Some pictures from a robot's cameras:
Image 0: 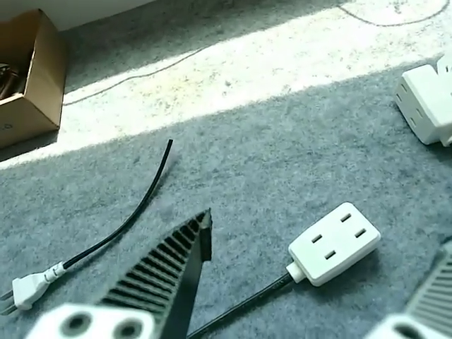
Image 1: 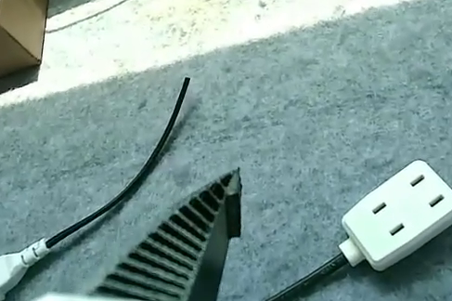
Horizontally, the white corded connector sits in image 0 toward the left.
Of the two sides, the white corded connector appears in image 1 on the left.
